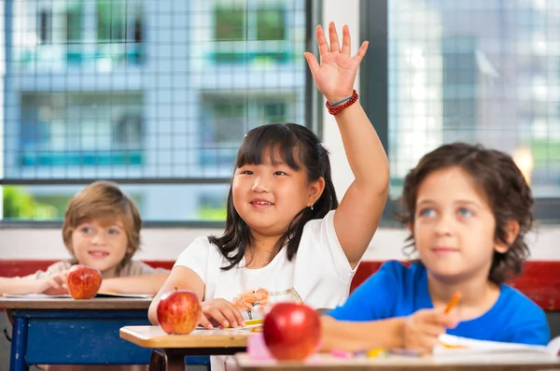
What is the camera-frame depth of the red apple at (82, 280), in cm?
341.7
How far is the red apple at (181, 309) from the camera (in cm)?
272.9
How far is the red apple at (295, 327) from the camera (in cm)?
231.3
